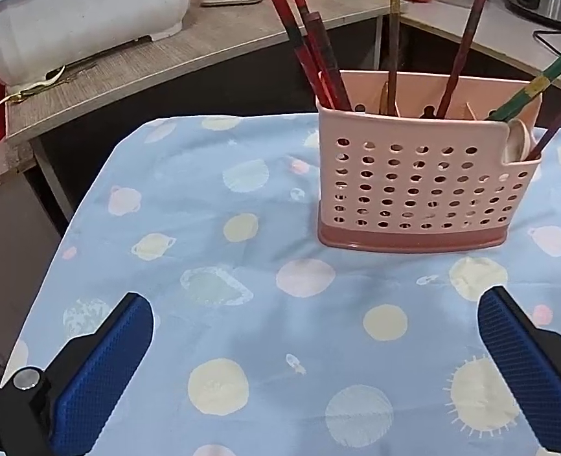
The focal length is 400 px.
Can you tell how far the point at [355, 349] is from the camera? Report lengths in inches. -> 11.5 in.
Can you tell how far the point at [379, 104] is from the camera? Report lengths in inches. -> 12.2 in.
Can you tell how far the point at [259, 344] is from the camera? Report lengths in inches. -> 11.9 in.
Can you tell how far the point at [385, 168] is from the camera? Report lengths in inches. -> 11.2 in.
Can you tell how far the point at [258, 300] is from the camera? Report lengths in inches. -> 12.9 in.
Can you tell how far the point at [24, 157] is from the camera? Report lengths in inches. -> 21.1 in.
